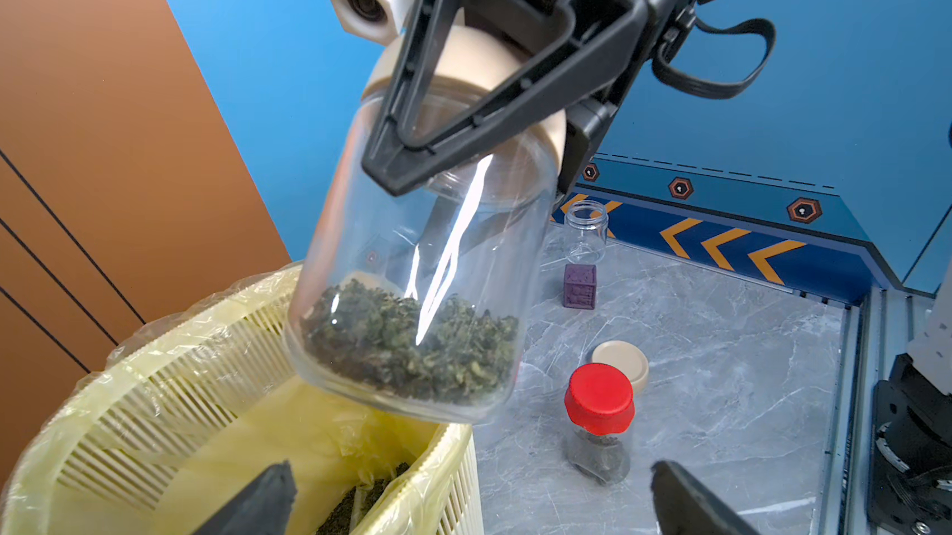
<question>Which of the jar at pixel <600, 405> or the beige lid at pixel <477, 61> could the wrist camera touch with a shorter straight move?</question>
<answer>the beige lid</answer>
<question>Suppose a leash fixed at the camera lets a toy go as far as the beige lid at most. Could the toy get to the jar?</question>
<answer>no</answer>
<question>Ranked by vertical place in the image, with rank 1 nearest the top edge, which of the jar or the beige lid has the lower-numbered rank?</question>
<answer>the beige lid</answer>
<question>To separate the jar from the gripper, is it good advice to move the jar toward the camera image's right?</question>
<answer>yes</answer>
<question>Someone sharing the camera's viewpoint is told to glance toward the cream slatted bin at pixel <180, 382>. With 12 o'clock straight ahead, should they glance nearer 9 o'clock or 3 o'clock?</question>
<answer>9 o'clock</answer>
